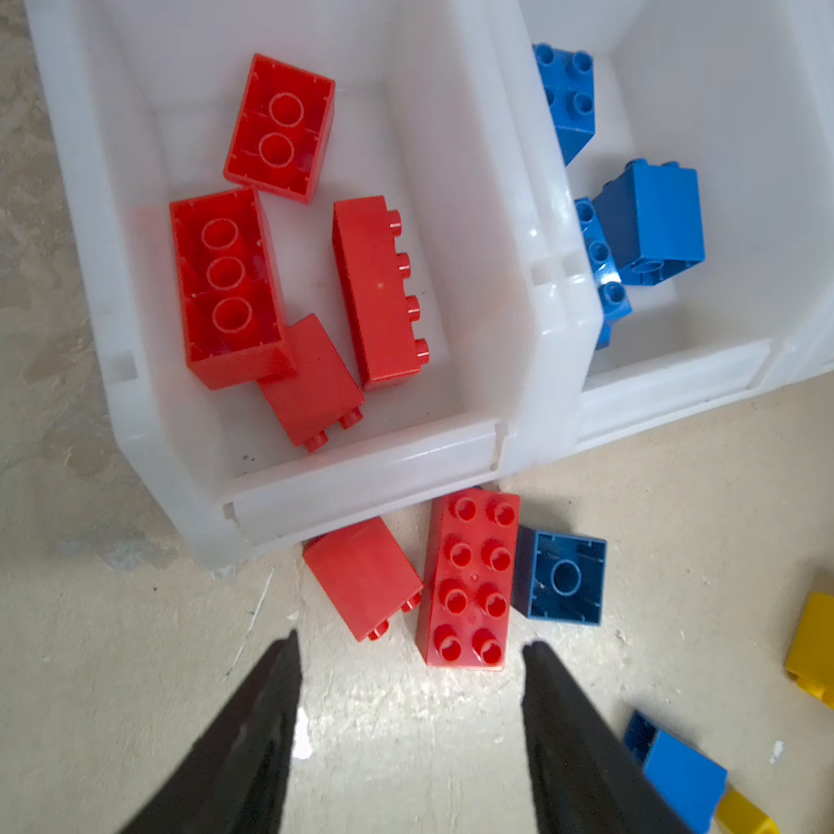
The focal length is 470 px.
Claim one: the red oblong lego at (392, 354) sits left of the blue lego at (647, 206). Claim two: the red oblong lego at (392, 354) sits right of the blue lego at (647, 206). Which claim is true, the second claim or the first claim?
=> the first claim
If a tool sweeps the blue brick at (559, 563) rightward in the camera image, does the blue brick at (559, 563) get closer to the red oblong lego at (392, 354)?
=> no
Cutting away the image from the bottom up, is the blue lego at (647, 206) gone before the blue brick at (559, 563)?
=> no
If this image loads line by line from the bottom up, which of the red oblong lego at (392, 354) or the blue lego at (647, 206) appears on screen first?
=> the red oblong lego
